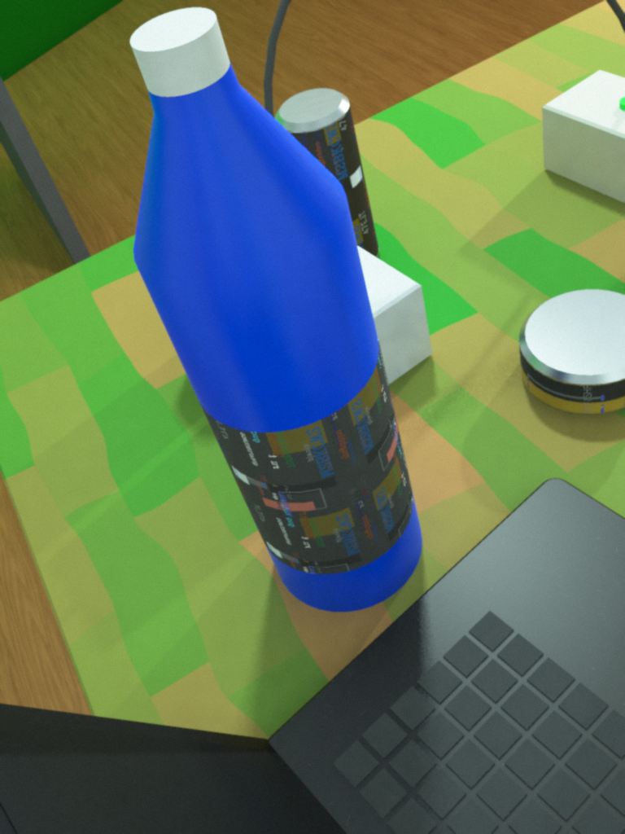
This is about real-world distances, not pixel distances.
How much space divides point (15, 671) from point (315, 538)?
123.4 centimetres

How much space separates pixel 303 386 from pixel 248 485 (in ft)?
0.26

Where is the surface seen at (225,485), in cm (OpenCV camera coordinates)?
(-5.6, 4.5, 56.5)

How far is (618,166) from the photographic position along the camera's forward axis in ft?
2.13

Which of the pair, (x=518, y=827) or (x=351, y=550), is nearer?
(x=518, y=827)

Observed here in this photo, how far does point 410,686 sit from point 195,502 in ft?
0.64

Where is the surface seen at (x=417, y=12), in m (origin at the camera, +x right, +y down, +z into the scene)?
(0.344, -1.331, 2.855)

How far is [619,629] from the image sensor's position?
0.43 m

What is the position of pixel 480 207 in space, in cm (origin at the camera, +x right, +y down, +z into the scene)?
(13.6, -17.0, 70.4)

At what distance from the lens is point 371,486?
1.369 ft

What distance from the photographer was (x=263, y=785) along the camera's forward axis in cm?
38.0

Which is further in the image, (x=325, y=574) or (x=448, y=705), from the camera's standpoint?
(x=325, y=574)

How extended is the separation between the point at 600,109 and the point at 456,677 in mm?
450

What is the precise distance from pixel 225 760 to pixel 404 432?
0.25 m

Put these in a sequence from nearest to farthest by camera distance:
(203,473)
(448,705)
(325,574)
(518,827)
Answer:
1. (518,827)
2. (448,705)
3. (325,574)
4. (203,473)

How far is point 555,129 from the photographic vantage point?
0.68m

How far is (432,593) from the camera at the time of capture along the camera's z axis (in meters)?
0.47

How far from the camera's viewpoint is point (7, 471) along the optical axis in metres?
0.62

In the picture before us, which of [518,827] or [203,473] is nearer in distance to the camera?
[518,827]

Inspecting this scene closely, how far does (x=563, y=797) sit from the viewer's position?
38.3 centimetres

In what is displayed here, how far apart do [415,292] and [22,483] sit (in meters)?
0.30

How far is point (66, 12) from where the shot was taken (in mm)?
3340

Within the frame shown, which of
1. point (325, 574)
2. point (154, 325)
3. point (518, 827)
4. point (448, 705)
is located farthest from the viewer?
point (154, 325)
